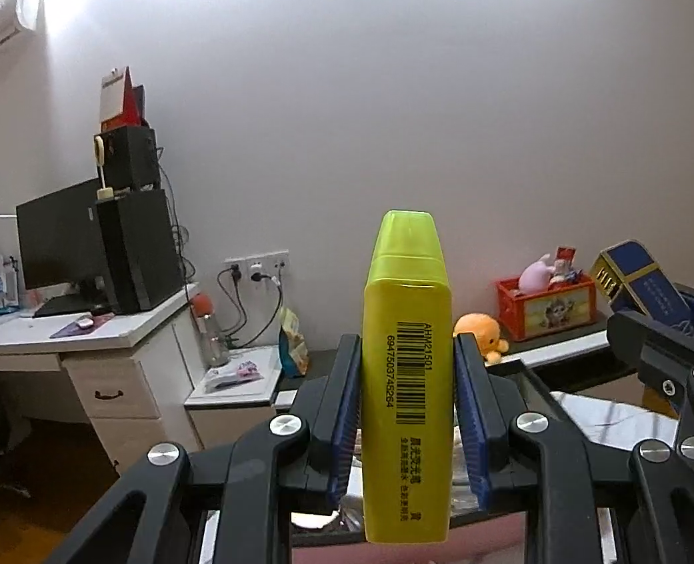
Prompt: What's the distance from my viewpoint to pixel (690, 250)? Roughly is fine.
Response: Approx. 139 centimetres.

Prompt: Is pixel (628, 433) further away from the camera than pixel (221, 50)? (yes/no)
Response: No.

Prompt: whether pixel (394, 557) is farther from the viewer than pixel (429, 253)
(yes/no)
Response: Yes.

